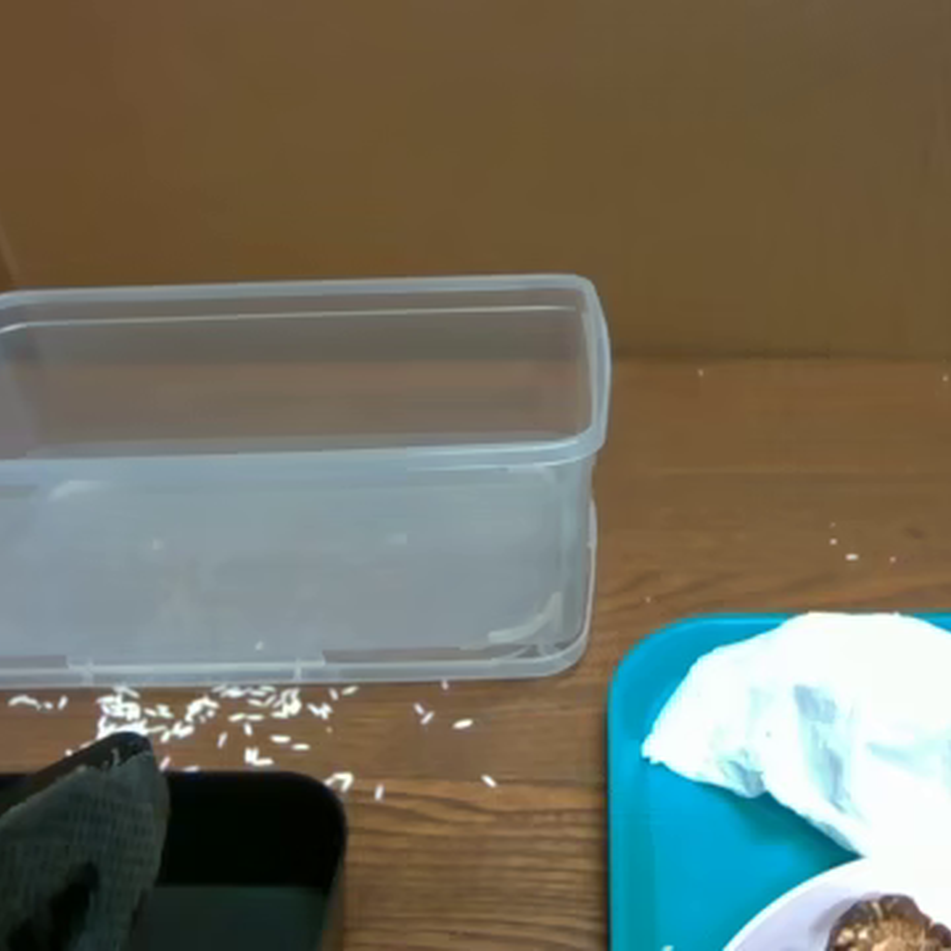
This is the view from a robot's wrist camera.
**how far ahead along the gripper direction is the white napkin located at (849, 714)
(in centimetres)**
About 13.5cm.

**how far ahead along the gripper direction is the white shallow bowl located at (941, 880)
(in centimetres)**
About 9.5cm.

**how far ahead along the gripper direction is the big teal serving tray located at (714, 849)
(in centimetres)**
About 11.9cm.

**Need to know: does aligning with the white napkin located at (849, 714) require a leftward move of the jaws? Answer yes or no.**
No

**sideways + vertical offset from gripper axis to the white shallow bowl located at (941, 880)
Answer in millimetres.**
The gripper should go 102mm right and 135mm down.

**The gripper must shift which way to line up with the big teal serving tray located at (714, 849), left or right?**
I'm going with right.

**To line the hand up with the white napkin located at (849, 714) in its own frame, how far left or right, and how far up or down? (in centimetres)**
It's 8.3cm right and 11.0cm down in the gripper's frame.

